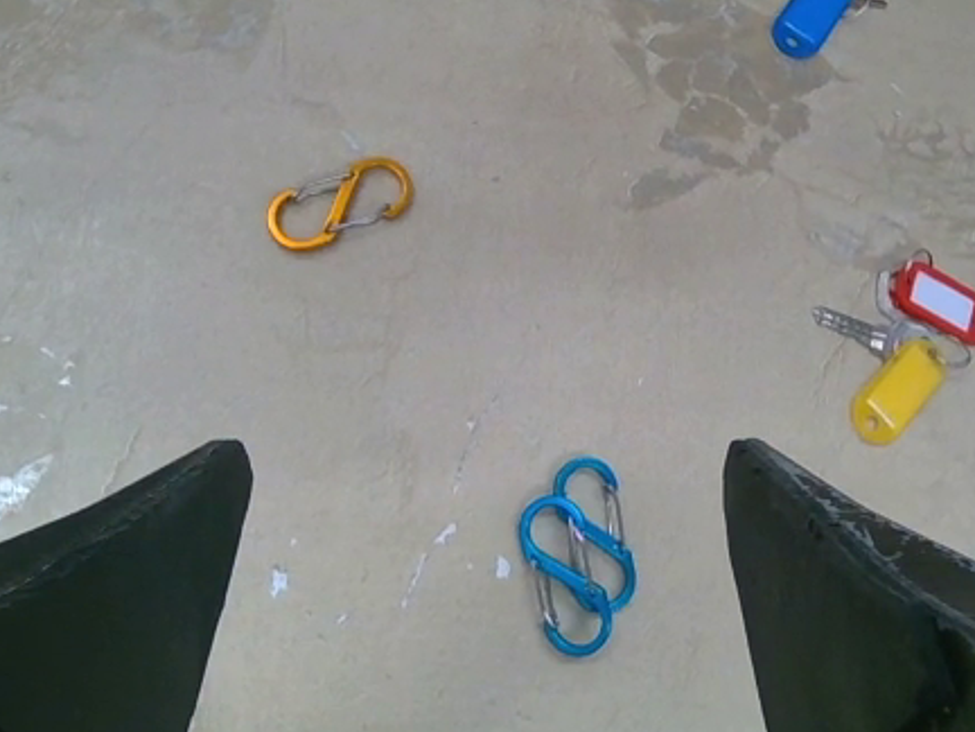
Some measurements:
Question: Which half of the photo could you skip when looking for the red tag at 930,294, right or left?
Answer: left

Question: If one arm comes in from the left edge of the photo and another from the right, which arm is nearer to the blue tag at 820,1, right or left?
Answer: right

